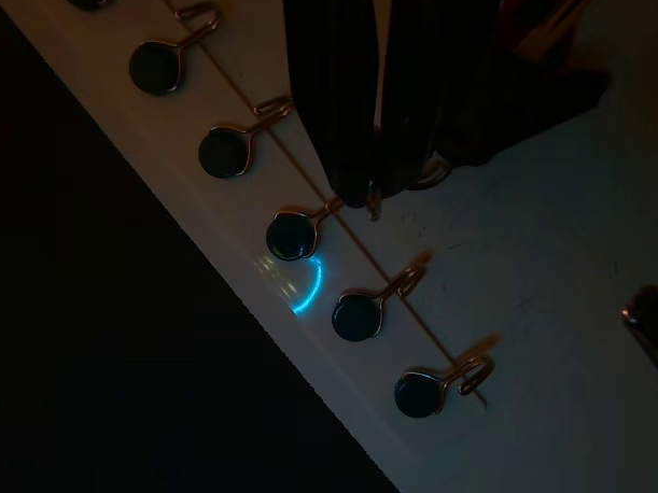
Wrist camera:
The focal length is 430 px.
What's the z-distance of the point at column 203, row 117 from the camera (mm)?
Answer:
178
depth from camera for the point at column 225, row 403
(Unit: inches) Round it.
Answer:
8
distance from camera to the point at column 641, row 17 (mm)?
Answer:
146
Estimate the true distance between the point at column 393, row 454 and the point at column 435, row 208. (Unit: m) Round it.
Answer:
0.12
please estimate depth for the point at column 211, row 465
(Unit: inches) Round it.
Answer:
8
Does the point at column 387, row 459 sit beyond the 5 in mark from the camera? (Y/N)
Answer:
Y
